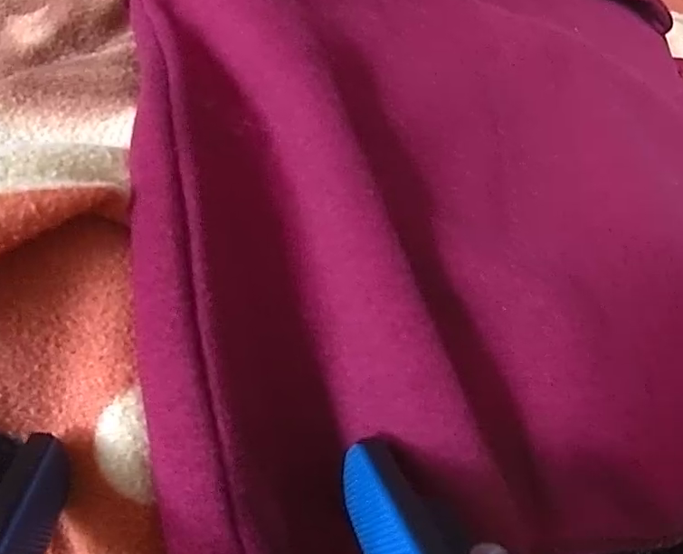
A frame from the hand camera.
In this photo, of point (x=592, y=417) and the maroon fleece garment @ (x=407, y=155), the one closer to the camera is point (x=592, y=417).
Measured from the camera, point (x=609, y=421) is 14.9cm away.
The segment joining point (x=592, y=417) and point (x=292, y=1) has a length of 15.7cm.
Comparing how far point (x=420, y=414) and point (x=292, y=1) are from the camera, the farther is point (x=292, y=1).
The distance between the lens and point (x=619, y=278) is 18.3cm.
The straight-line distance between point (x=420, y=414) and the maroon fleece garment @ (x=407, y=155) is 8.4cm.
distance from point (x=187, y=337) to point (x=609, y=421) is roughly 12.4cm
